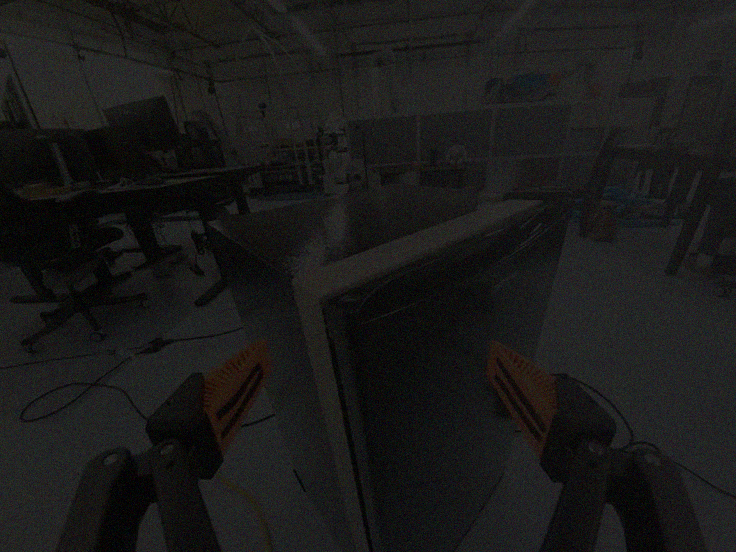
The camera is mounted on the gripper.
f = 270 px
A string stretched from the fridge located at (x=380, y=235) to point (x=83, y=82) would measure two hundred fifty-four inches.
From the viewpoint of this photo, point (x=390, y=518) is fourteen inches away.
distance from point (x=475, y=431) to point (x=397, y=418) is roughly eleven inches
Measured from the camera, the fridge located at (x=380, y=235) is thirteen inches away.
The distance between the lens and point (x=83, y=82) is one hundred fifty-two inches.
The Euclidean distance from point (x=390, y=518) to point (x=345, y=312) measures thirteen inches.
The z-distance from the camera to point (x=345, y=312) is eight inches.
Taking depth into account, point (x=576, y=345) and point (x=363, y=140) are one hundred twelve inches apart.
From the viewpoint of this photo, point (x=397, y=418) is eleven inches away.
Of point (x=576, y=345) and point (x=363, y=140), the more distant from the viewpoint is point (x=363, y=140).
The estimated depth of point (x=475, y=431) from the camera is nineteen inches.
